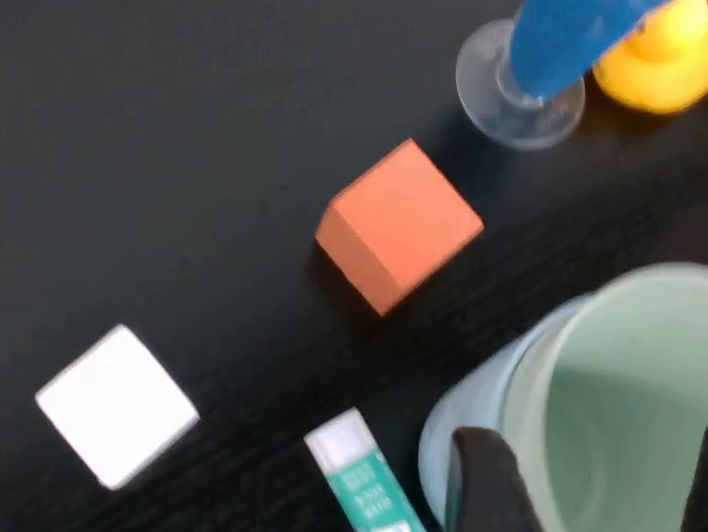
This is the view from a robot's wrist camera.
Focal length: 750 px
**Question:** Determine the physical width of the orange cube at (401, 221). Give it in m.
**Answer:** 0.053m.

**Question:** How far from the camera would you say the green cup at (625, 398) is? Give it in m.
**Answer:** 0.232m.

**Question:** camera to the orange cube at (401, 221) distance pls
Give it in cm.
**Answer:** 26.3cm.

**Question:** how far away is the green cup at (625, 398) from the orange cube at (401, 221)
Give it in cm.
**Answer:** 9.1cm.

